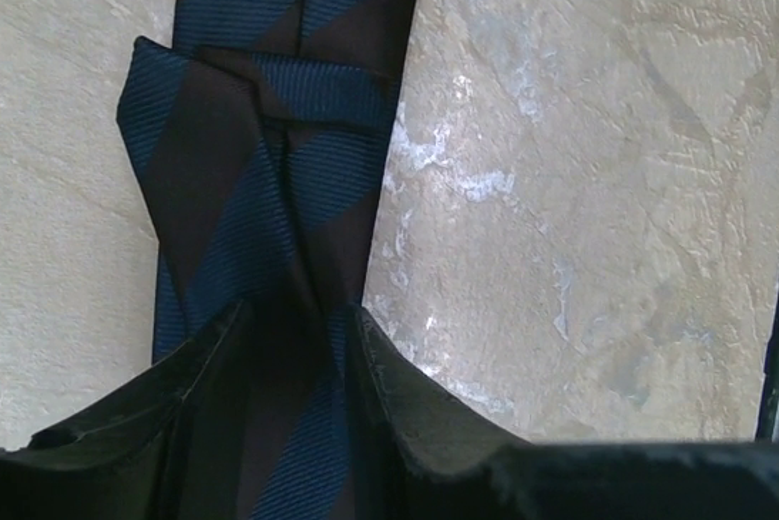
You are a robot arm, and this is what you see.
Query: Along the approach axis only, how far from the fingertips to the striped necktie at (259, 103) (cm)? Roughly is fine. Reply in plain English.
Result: Estimated 3 cm.
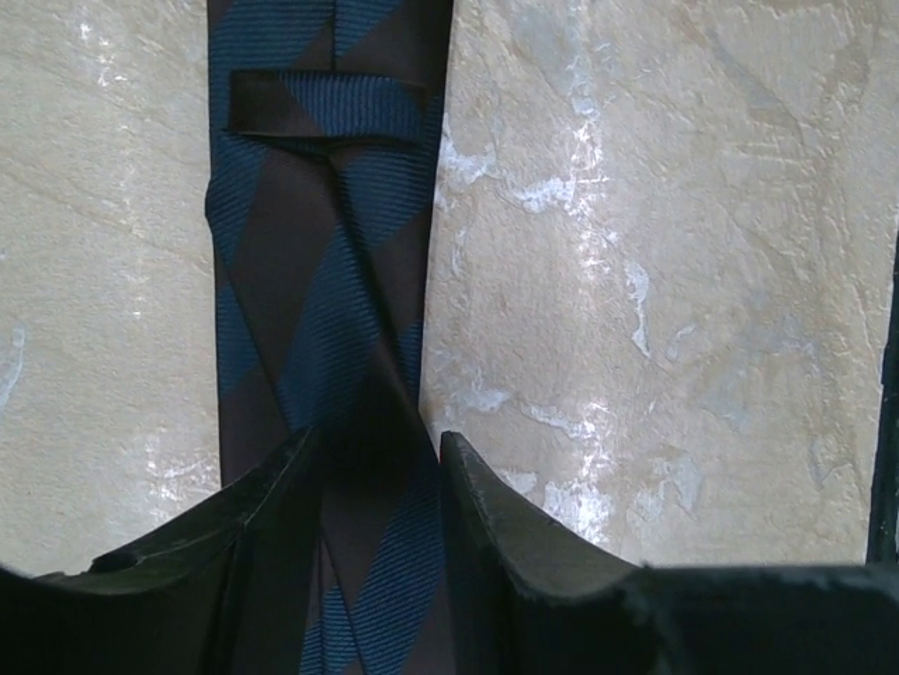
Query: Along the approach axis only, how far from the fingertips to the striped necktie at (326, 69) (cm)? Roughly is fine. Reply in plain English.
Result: Estimated 6 cm.
